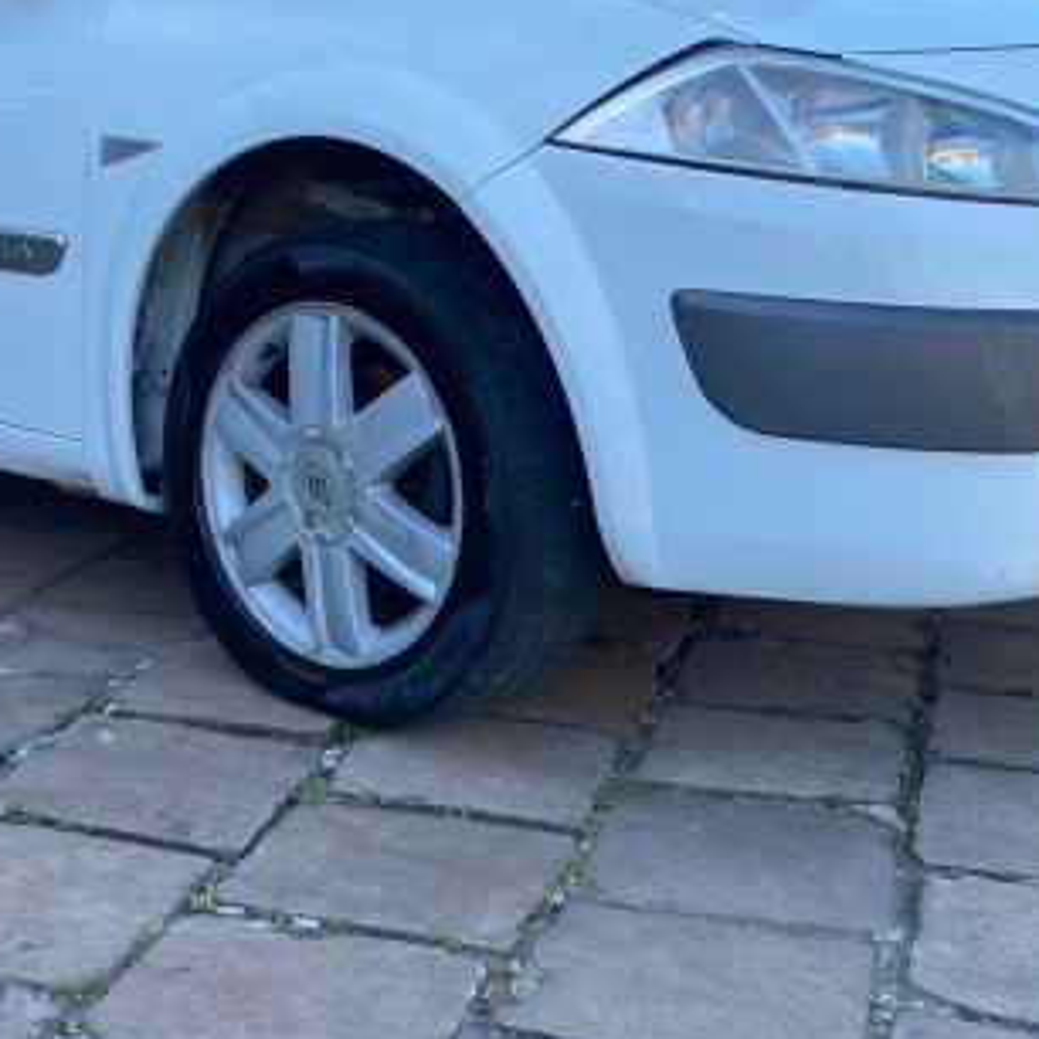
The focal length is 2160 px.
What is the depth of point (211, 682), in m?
3.328
